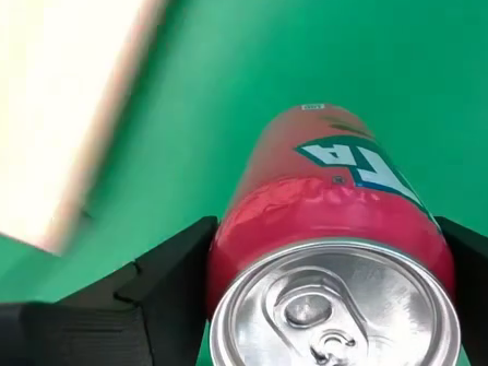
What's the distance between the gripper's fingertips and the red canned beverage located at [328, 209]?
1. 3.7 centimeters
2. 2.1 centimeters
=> 1
